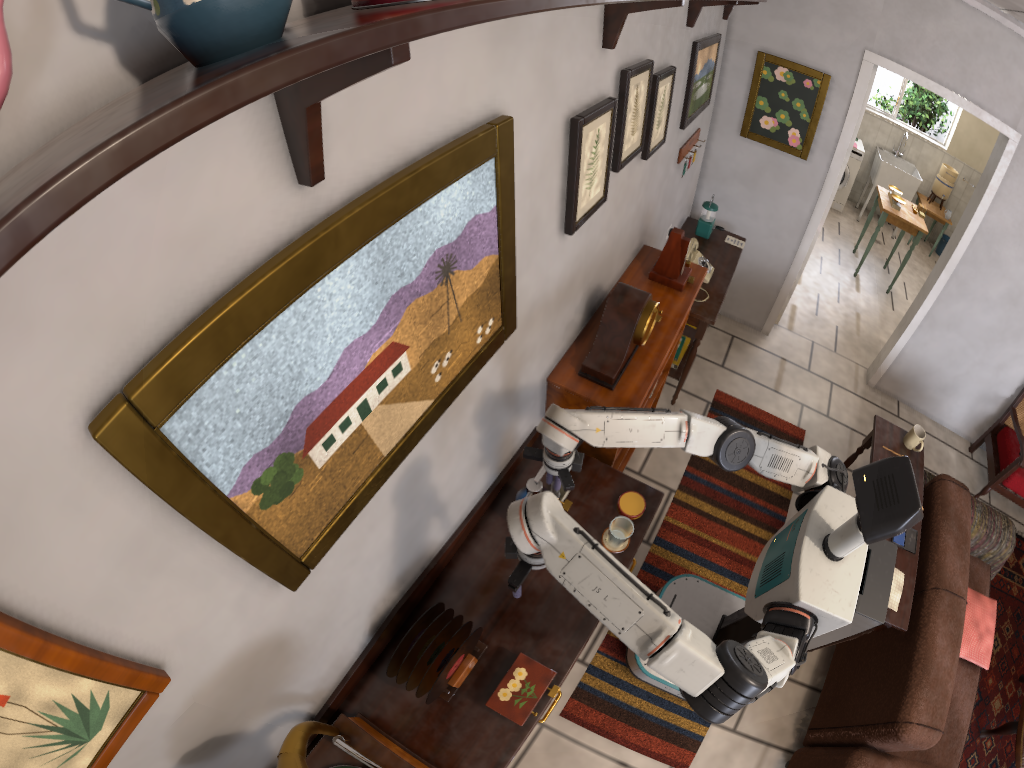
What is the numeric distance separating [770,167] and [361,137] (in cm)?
267.0

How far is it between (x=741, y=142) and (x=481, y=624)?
2.753 meters

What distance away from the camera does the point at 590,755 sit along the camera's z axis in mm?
1568

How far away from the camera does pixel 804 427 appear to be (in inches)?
101.93

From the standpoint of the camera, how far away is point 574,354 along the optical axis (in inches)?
59.75

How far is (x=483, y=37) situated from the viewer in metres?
0.545

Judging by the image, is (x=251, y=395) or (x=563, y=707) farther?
(x=563, y=707)

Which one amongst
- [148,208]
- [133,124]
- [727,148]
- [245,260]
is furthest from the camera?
[727,148]

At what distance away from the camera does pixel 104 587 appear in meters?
0.356

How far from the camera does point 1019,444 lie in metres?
1.744

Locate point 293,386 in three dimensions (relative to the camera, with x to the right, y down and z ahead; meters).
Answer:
(-0.260, 0.003, 0.519)

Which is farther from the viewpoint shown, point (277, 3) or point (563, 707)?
point (563, 707)

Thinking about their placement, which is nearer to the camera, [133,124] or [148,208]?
[133,124]

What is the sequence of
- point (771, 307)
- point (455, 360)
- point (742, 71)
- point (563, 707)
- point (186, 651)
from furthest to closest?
point (771, 307) > point (742, 71) > point (563, 707) > point (455, 360) > point (186, 651)

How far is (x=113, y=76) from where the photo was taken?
20.8cm

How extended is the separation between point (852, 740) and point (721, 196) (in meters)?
2.962

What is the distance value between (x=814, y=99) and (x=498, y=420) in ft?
7.818

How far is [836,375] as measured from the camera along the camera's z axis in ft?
9.341

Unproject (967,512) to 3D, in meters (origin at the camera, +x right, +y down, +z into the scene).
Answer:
(1.956, 0.552, 1.288)

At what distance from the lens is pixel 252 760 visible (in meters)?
0.754

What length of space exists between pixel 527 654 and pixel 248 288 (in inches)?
46.18

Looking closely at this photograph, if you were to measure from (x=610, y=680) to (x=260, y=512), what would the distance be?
186.2 centimetres

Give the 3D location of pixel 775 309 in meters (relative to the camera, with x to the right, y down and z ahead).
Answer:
(1.839, -0.520, 2.903)
